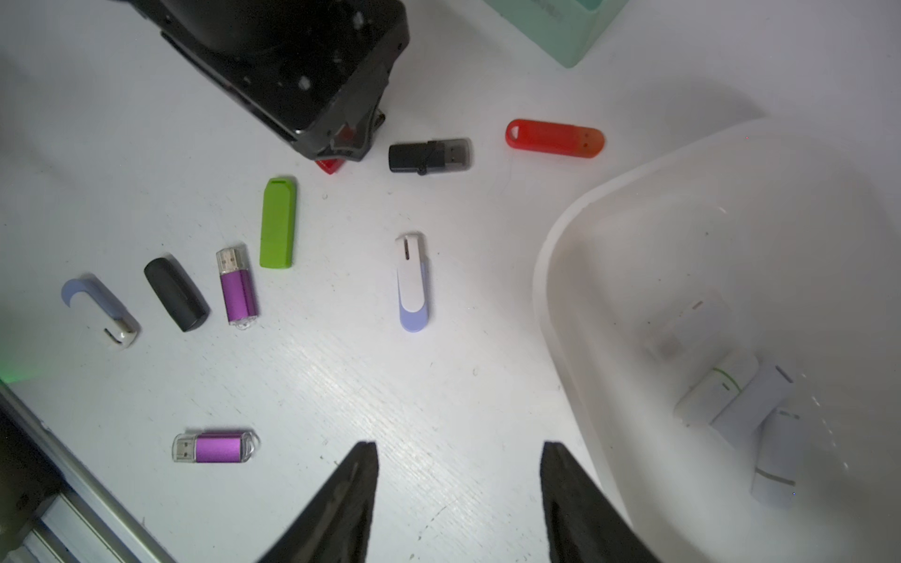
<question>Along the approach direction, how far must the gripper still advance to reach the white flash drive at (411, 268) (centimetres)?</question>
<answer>12.7 centimetres.</answer>
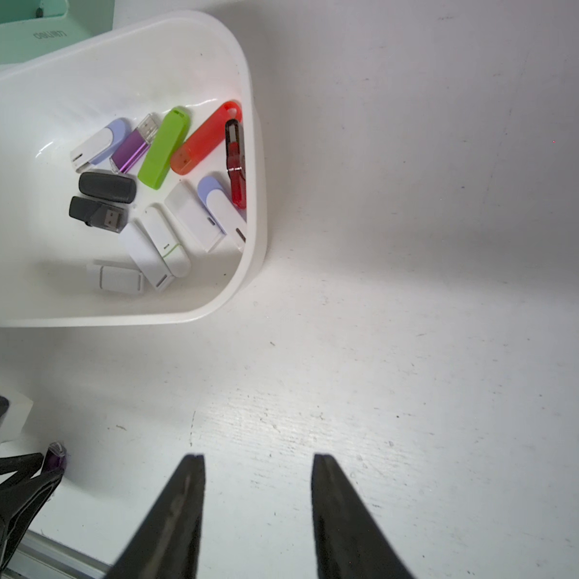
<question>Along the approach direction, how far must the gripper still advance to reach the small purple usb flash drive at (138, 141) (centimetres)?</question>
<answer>21.6 centimetres.</answer>
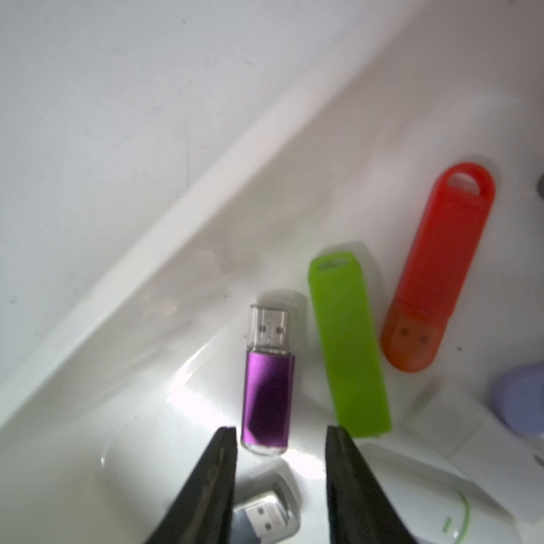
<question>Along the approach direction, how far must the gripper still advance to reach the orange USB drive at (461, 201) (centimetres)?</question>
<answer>3.0 centimetres.</answer>
